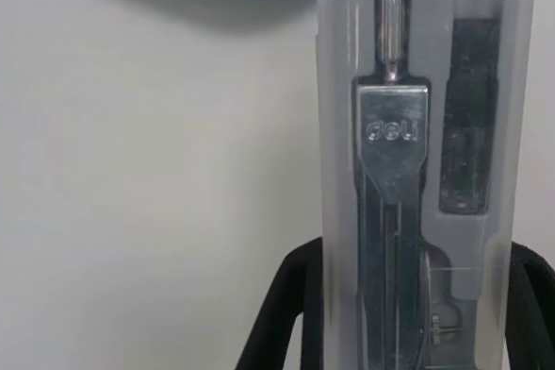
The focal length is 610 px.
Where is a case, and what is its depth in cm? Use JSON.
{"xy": [425, 9], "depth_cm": 12.1}
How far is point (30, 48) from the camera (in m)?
0.24
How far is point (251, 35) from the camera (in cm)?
21.6
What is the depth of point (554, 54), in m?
0.19
